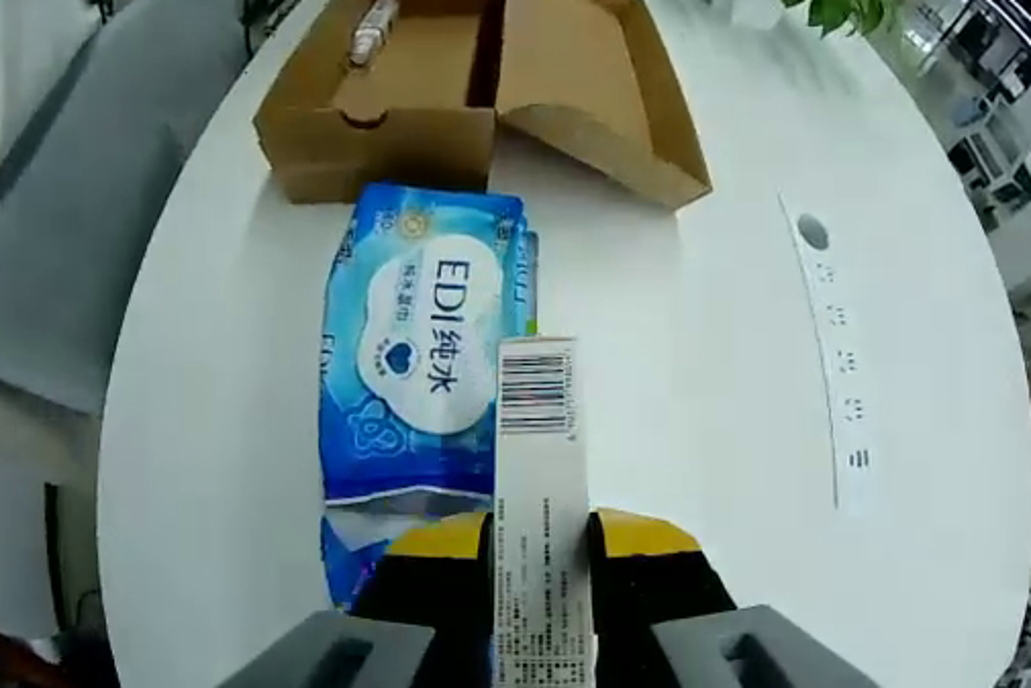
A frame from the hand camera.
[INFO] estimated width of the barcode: 2cm
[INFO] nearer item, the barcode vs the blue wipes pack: The barcode
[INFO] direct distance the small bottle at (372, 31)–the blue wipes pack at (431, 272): 30cm
